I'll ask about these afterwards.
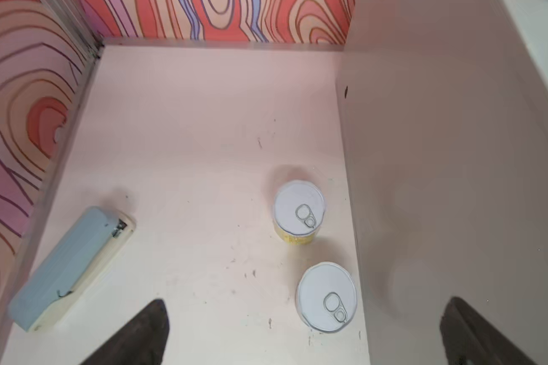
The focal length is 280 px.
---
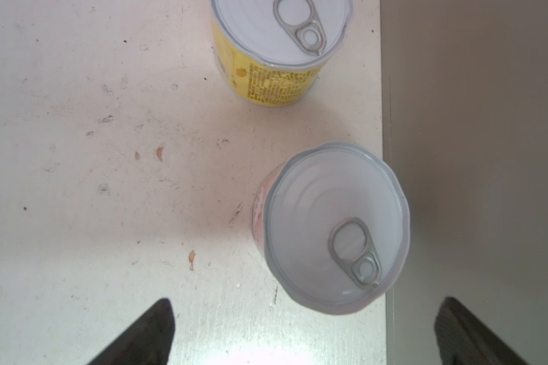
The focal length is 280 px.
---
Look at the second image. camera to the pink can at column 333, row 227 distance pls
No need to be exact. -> 0.13 metres
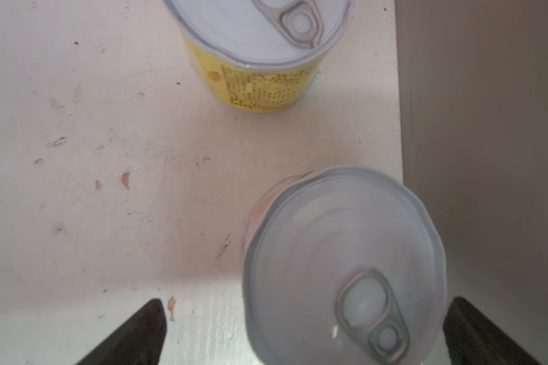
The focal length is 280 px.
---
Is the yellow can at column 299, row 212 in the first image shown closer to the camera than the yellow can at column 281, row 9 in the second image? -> No
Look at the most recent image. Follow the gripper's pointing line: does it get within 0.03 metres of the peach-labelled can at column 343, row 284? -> Yes
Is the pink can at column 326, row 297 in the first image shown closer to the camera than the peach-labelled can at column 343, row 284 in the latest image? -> No
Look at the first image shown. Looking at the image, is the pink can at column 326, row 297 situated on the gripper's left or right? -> Right
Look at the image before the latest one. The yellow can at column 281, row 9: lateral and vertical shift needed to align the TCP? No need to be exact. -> 0.01 metres left; 0.09 metres up
